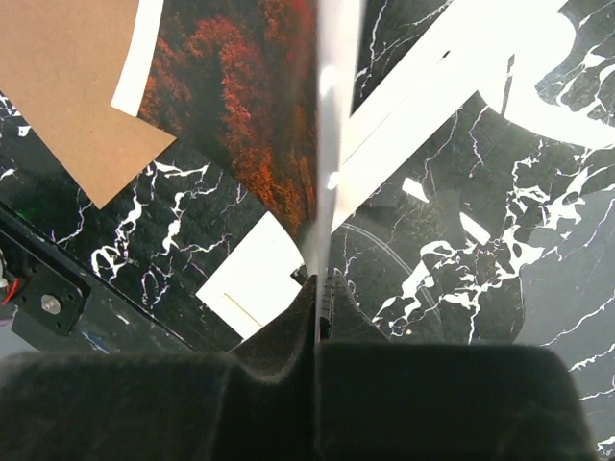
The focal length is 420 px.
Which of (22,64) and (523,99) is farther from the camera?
(22,64)

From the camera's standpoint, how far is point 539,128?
8.64 inches

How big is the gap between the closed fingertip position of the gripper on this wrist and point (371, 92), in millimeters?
141

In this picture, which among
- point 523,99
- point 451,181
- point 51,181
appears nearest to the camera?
point 523,99

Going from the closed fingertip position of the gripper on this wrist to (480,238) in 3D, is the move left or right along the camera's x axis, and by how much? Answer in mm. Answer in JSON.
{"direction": "right", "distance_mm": 102}

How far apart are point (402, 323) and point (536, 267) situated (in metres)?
0.10

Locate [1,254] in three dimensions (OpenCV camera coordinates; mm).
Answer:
(-263, 21, 383)

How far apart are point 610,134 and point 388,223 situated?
0.13 meters

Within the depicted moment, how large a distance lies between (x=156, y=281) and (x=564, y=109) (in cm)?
31.6

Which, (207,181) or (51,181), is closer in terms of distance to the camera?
(207,181)

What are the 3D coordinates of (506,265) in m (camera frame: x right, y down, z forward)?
(0.126, 0.022, 0.252)

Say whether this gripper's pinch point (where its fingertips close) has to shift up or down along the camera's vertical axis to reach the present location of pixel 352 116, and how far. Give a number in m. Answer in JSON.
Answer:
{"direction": "up", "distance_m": 0.088}

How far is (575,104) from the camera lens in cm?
21.0

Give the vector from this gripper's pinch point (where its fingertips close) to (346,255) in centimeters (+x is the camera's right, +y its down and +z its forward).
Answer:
(2.1, -0.2, 13.8)

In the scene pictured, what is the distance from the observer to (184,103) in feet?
0.93

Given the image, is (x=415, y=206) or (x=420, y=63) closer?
(x=420, y=63)

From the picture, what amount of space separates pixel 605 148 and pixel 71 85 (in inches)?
13.61

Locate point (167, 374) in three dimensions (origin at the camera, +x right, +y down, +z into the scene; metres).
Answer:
(-0.011, 0.011, 0.033)

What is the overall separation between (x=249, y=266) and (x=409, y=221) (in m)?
0.12

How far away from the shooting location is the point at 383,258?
278 millimetres

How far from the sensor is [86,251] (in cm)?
36.5

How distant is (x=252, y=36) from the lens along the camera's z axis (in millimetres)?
245

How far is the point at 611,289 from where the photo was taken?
0.774 feet

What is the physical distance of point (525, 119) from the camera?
0.723 feet

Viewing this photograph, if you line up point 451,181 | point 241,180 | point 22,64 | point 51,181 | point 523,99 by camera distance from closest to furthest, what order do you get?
point 523,99 < point 451,181 < point 241,180 < point 22,64 < point 51,181

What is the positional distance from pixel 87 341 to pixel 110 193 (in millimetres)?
163

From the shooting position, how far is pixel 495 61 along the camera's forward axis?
0.706 feet
